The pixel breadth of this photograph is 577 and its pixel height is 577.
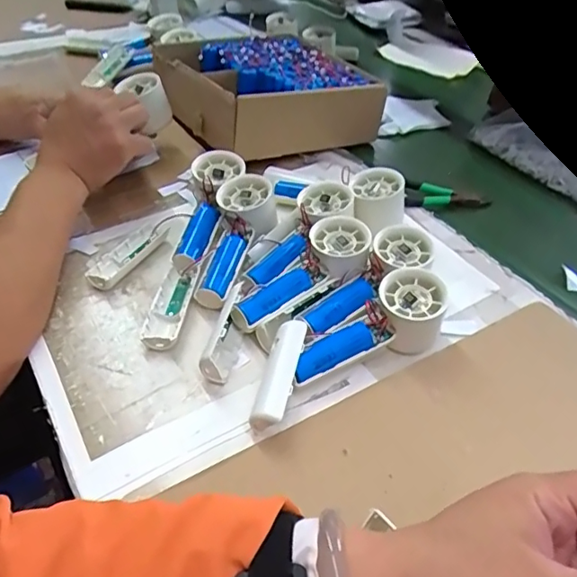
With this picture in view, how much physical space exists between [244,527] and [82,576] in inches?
3.18

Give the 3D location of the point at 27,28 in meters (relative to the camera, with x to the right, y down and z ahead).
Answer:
(-0.486, -0.485, 1.001)

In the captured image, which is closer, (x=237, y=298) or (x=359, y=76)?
(x=237, y=298)

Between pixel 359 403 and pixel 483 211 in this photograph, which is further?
pixel 483 211

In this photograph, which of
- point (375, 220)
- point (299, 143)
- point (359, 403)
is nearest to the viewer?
point (359, 403)

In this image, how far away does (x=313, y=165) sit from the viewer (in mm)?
696

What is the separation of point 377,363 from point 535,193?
37.4 centimetres

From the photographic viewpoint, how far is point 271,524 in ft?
0.892

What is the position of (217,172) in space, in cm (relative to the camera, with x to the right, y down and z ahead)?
(-7.6, -12.6, 58.1)

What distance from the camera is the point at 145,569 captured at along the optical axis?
258 mm

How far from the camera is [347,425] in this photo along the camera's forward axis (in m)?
0.413

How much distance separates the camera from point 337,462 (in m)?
0.390

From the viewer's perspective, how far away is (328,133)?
0.707 metres

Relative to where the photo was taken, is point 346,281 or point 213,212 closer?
point 346,281

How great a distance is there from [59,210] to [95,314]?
10.1cm

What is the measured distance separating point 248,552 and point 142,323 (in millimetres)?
263

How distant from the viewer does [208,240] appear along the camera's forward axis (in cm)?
54.5

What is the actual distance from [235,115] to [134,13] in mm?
678

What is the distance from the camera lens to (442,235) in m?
0.596

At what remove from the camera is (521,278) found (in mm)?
552

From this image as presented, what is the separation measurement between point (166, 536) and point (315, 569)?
0.247ft

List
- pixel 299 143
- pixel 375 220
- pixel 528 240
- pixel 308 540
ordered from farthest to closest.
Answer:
pixel 299 143, pixel 528 240, pixel 375 220, pixel 308 540

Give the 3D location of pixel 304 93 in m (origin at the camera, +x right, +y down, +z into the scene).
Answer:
(0.019, -0.233, 0.644)
